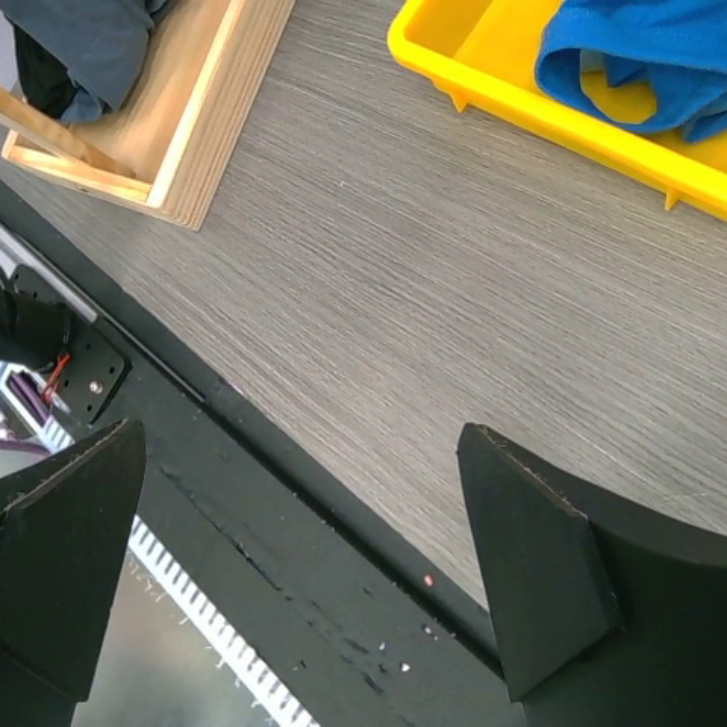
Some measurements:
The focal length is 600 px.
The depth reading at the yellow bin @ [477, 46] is 16.2 in.
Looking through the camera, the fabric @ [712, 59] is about 10.9 in away.
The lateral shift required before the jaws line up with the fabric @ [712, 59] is 7.6 in to the right.
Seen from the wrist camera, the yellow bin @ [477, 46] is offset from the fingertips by 4.7 in to the right.
